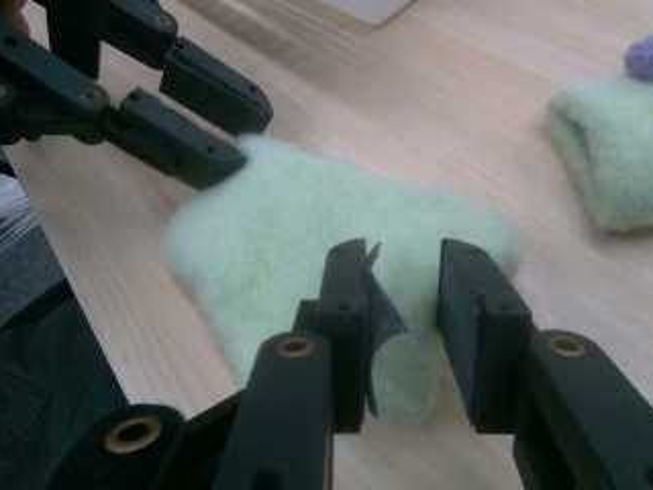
distance point [21, 382] and point [507, 84]
Use cm. Approx. 31.9 centimetres
From the camera, how far is point [431, 168] in cm? Approx. 16.1 centimetres
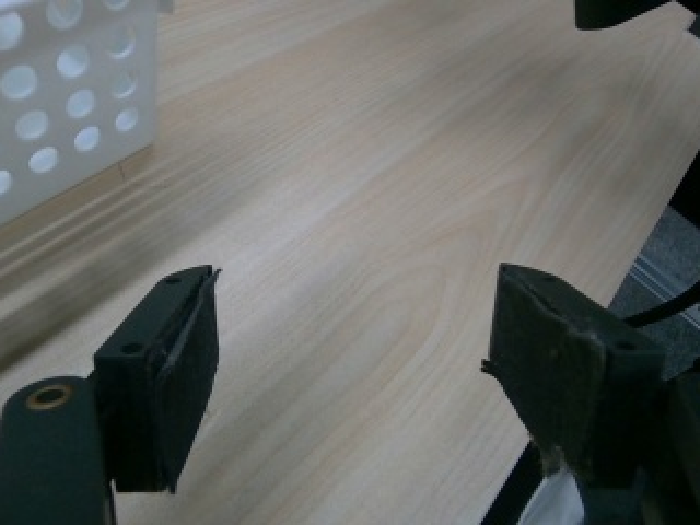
distance the basket wall near [20, 121] and point [287, 329]
Use cm. Approx. 9.8 centimetres
From the camera, how far is point [589, 193] in cm? Approx. 24.5 centimetres
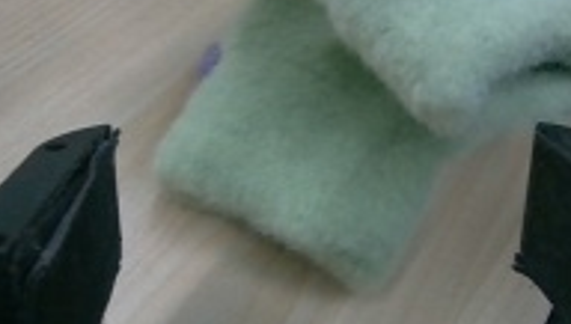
distance the sock near [388, 60] and point [224, 164]
Use cm. Approx. 5.1 centimetres
From the camera, how far is point [257, 209] in cm? Approx. 13.8 centimetres
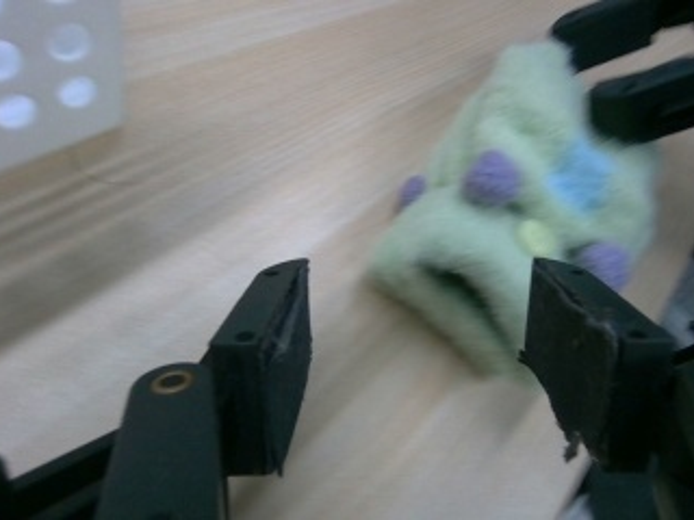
distance point [50, 109] and the sock near [530, 217]
Use cm. Approx. 12.9 centimetres
From the camera, how far is point [410, 458] in cm? Approx. 12.8 centimetres
